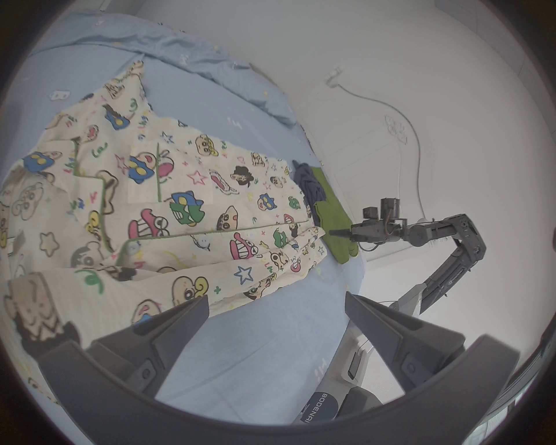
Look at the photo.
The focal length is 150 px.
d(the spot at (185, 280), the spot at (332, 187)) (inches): 39
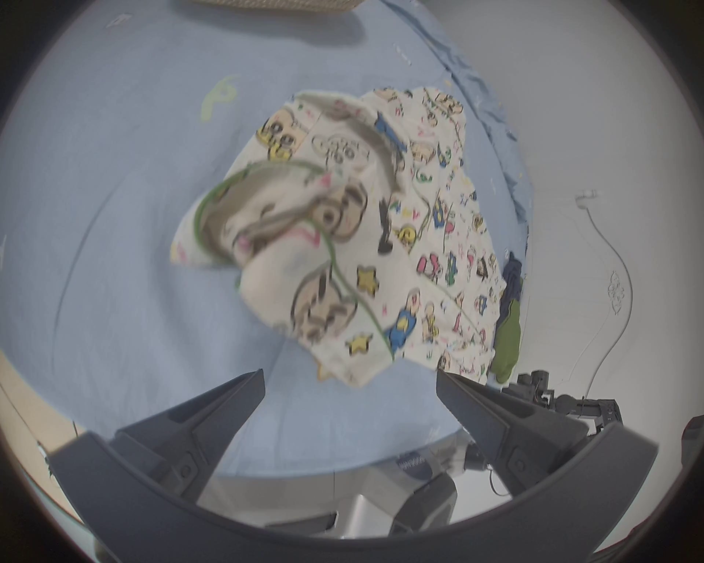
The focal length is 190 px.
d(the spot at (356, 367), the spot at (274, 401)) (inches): 3
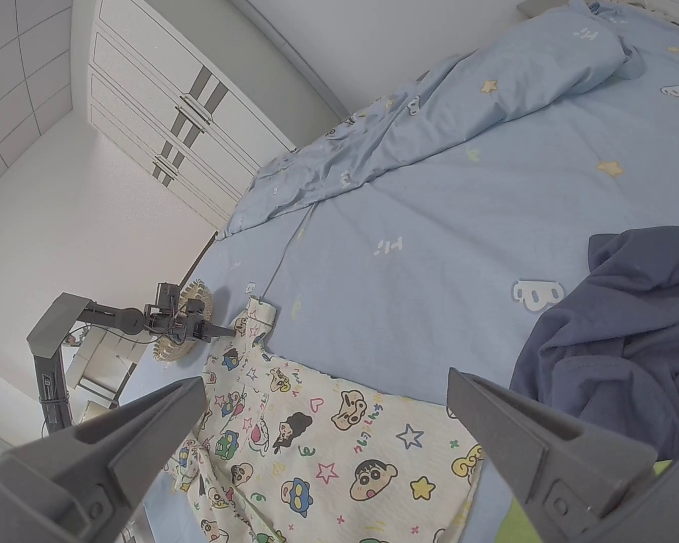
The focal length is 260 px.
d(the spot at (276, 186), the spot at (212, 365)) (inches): 26
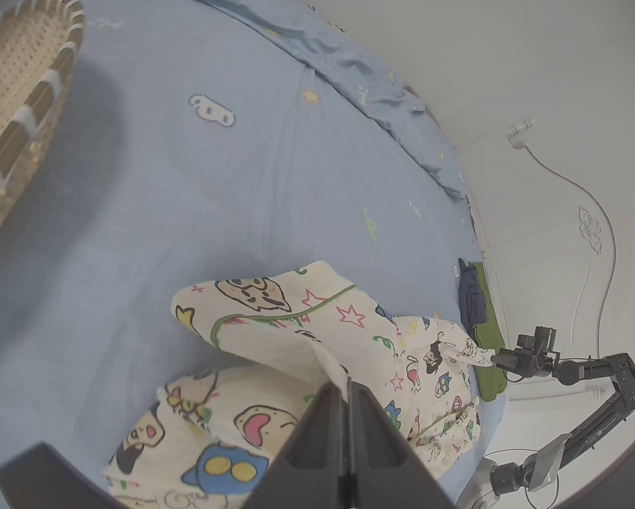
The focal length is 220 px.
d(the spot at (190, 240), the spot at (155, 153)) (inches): 3
